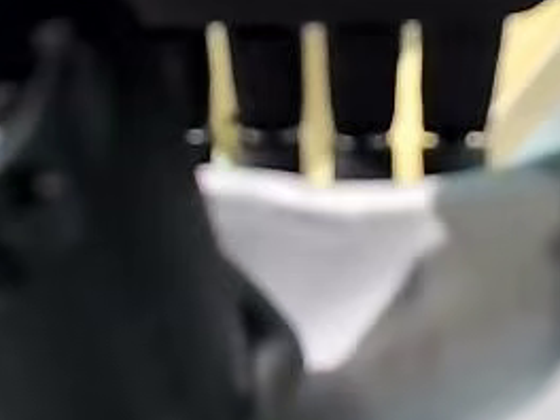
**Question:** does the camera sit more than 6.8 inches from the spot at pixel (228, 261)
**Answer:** No.

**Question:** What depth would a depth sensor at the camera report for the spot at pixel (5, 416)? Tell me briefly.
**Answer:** Maybe 3.0 inches.

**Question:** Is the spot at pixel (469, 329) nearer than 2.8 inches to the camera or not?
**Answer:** No.

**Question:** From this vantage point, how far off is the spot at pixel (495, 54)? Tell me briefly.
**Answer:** 4.4 inches, roughly.

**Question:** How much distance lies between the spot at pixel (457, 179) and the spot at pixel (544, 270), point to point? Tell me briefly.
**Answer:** Roughly 0.9 inches in a straight line.

